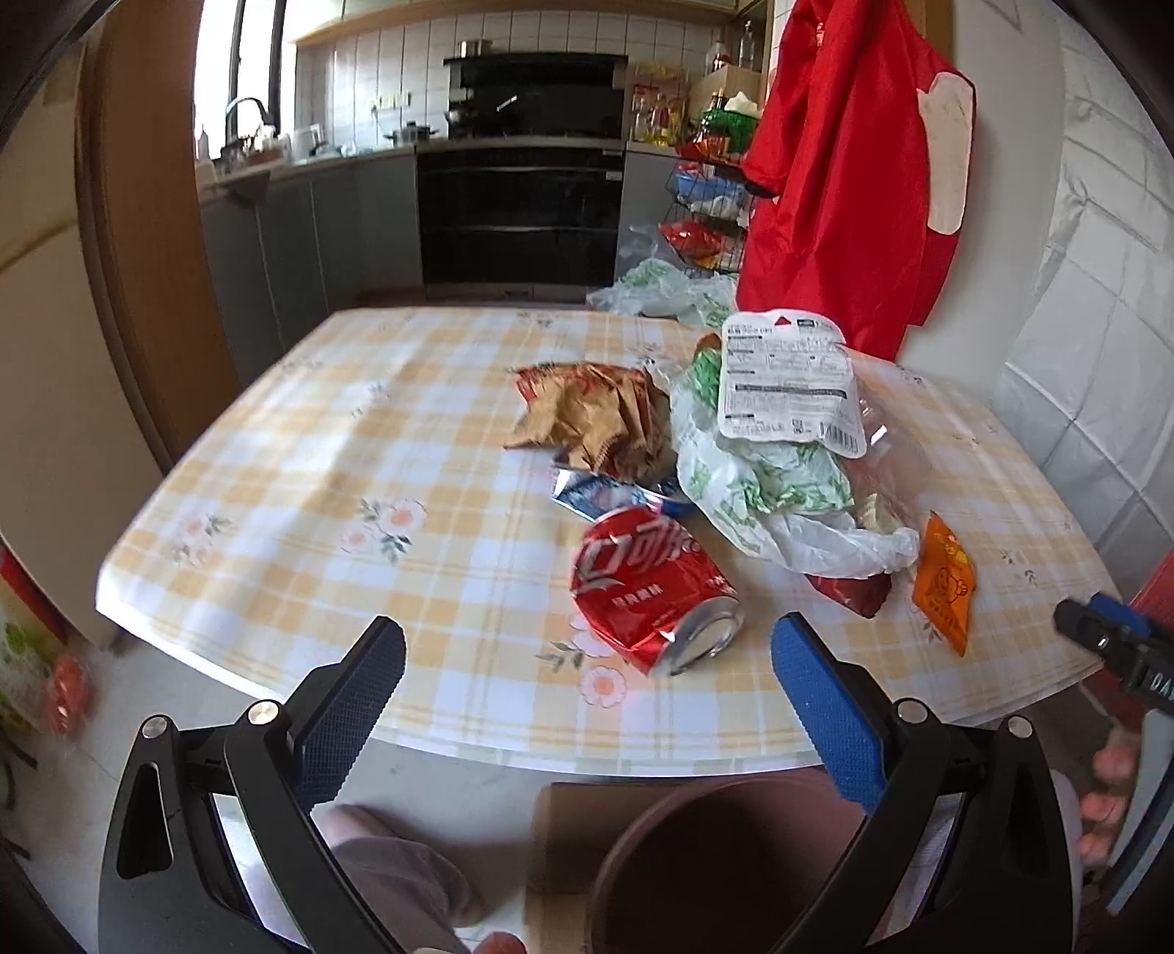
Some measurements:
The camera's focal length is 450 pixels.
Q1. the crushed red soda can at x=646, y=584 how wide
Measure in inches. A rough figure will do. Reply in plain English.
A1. That'd be about 4 in.

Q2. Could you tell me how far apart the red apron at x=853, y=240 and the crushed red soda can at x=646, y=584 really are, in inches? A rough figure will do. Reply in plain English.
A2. Roughly 24 in.

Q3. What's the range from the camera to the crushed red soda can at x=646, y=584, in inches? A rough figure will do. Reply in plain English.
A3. 11 in, roughly.

